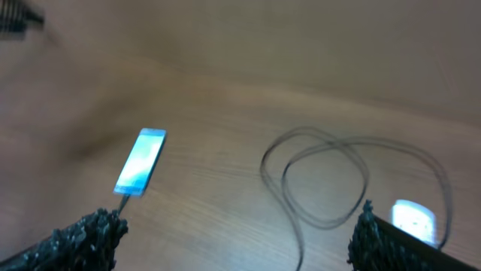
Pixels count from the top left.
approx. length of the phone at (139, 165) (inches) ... 7.0
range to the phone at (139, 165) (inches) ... 23.2
